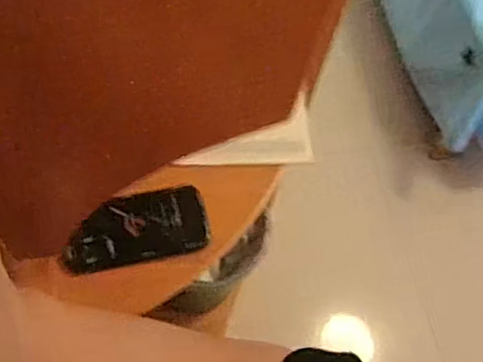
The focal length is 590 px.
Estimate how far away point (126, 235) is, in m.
0.663
